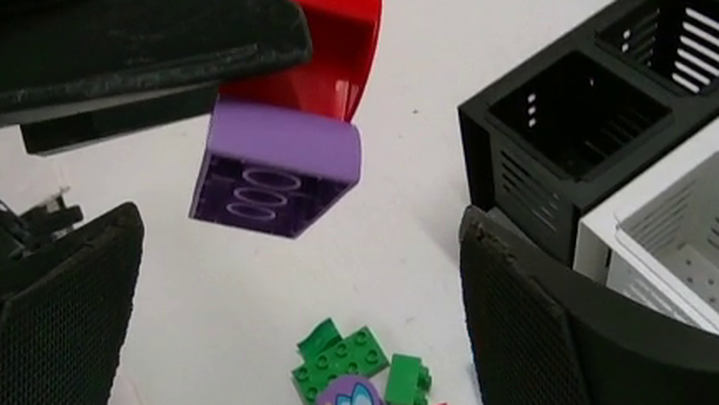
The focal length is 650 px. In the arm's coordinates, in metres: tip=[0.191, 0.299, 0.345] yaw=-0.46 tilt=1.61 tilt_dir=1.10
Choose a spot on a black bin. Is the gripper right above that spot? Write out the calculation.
Black bin: pixel (560, 133)
Where the gripper would land: (298, 219)
Gap right in the picture ~ 0.116 m
Gap up in the picture ~ 0.242 m
Picture right, in the arm's axes = (cos(yaw), sin(yaw)) = (cos(-0.46), sin(-0.46)) = (0.896, -0.444)
Picture up, in the arm's axes = (-sin(yaw), cos(yaw)) = (0.444, 0.896)
Move = gap right * picture right + gap up * picture up = 0.116 * (0.896, -0.444) + 0.242 * (0.444, 0.896) = (0.211, 0.165) m
Target = tip + move = (0.191, 0.299) + (0.211, 0.165) = (0.402, 0.464) m
Length of the move = sqrt(0.211**2 + 0.165**2) = 0.268 m
Lined up (within 0.02 m)? 0.268 >= 0.02, so no
